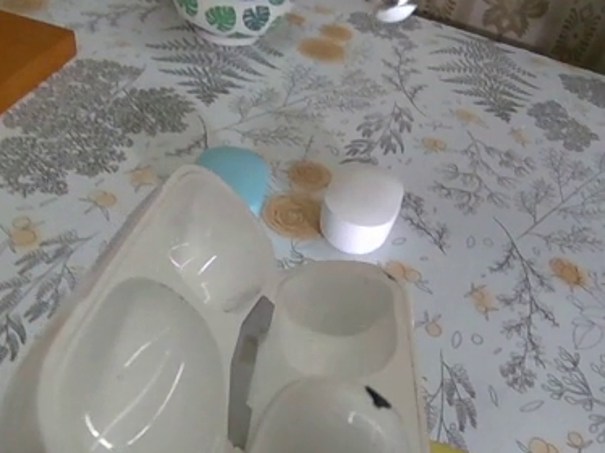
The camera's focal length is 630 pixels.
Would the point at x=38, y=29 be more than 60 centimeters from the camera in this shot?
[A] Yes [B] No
[B] No
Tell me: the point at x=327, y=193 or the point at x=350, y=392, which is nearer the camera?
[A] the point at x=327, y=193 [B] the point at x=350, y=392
[B] the point at x=350, y=392
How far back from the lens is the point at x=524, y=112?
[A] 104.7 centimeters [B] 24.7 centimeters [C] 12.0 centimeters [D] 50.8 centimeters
[D] 50.8 centimeters
